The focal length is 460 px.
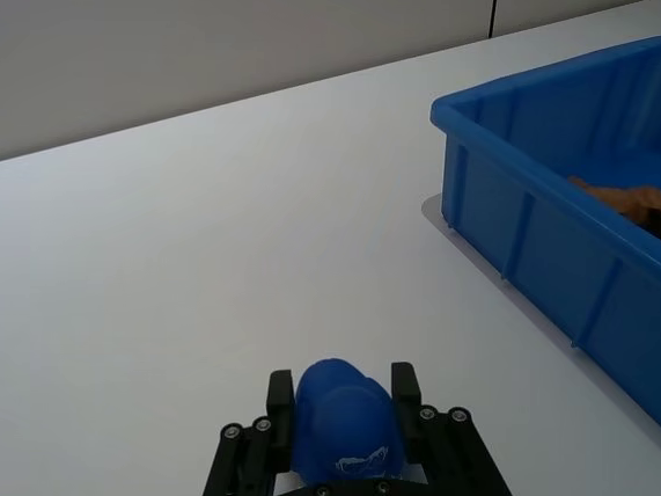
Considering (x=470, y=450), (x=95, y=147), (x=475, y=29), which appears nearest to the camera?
(x=470, y=450)

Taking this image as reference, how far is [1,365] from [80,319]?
0.038 meters

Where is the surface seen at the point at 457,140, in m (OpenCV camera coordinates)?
(0.060, -0.051, 0.214)

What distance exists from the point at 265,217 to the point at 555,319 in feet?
0.561

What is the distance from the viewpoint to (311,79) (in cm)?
44.3

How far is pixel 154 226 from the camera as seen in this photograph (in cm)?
28.5

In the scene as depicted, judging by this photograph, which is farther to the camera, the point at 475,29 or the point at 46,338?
the point at 475,29

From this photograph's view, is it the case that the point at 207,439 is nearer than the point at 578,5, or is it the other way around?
the point at 207,439

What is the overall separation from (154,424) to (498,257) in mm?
176

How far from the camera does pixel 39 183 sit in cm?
32.5

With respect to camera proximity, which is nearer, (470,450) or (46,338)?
(470,450)

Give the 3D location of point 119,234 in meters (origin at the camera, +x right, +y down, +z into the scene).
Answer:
(-0.130, -0.008, 0.281)

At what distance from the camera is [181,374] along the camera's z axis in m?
0.206

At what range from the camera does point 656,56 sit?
26.8 centimetres

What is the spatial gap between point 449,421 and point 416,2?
16.38 inches

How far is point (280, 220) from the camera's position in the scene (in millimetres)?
284

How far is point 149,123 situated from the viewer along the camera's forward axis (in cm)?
40.0

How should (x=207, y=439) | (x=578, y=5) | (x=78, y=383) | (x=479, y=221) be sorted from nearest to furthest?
(x=207, y=439), (x=78, y=383), (x=479, y=221), (x=578, y=5)

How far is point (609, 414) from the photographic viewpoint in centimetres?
17.8

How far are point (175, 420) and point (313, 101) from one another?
0.979ft

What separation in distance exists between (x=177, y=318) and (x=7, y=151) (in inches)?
10.03

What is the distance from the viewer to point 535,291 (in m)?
0.213

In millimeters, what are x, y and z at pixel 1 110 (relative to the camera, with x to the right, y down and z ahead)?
(-256, -107, 346)
